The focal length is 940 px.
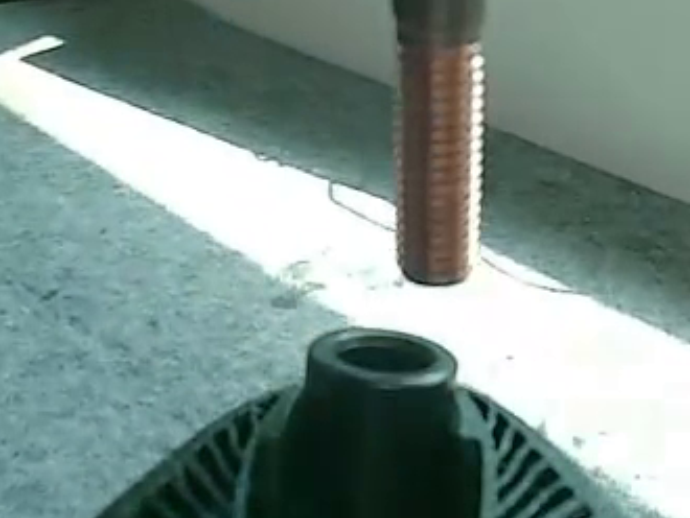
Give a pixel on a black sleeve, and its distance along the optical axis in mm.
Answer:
[364,491], 116 mm

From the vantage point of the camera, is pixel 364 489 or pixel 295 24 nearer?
pixel 364 489

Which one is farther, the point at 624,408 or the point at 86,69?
the point at 86,69

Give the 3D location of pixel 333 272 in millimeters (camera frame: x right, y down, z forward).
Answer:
(-5, 6, 421)

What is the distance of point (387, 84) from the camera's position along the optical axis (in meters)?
0.627

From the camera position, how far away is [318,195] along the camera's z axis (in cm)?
48.5

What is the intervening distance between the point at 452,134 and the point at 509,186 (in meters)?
0.413

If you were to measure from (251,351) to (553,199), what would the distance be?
8.14 inches

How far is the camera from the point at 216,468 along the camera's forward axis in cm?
11.2

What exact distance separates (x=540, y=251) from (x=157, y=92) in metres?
0.268

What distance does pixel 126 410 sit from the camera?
337 mm

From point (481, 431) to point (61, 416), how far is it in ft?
0.807

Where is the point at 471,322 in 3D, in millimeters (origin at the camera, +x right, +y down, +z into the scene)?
(53, 27, 394)

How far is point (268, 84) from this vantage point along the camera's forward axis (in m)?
0.612

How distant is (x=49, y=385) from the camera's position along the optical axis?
1.137ft

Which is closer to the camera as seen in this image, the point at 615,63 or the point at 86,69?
the point at 615,63

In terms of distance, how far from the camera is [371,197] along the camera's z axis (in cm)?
48.6

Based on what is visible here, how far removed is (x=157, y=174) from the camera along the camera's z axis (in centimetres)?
49.2
